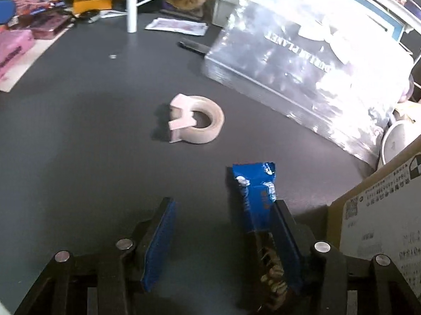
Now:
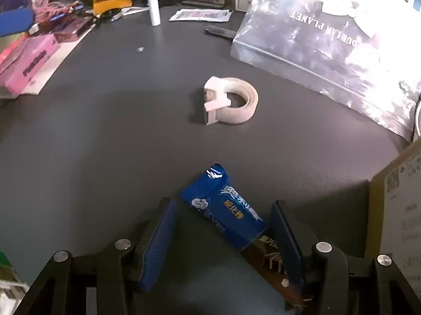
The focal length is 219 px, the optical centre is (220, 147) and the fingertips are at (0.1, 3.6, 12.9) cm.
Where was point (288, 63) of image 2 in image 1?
[258, 84]
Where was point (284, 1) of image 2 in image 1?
[262, 21]
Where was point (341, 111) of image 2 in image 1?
[307, 135]
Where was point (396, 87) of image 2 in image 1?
[365, 114]
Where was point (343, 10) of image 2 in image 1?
[320, 35]
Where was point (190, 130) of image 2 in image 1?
[153, 146]
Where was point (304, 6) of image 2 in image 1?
[281, 28]
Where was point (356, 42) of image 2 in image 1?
[329, 68]
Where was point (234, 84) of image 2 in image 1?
[201, 102]
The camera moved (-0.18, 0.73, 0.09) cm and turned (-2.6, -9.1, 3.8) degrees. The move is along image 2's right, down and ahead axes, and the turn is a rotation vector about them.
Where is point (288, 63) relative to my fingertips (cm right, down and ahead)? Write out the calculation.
Same point in image 1: (258, 84)
Lens distortion: too large to triangulate
Depth by eye ≈ 20.1 cm
Right of the camera ≈ 6.8 cm
Down from the camera ≈ -8.5 cm
From the fingertips = (right, down, depth) - fingertips = (6.8, -8.5, 20.1) - (0.1, 3.6, 12.9) = (6.7, -12.1, 7.2) cm
Between the fingers? no
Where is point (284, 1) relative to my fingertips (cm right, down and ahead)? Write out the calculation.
Same point in image 1: (262, 21)
Lens distortion: too large to triangulate
Depth by eye ≈ 18.9 cm
Right of the camera ≈ 6.8 cm
Down from the camera ≈ -15.7 cm
From the fingertips = (right, down, depth) - fingertips = (6.8, -15.7, 18.9) - (0.1, 3.6, 12.9) = (6.7, -19.3, 6.0) cm
Between the fingers? no
